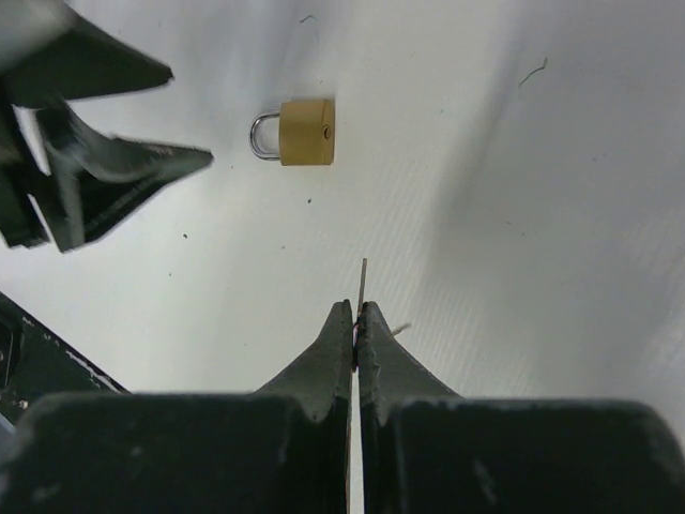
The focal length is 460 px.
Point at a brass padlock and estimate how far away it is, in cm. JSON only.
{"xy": [305, 117], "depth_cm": 26.1}
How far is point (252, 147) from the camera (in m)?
0.296
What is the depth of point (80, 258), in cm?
39.0
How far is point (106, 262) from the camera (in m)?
0.375
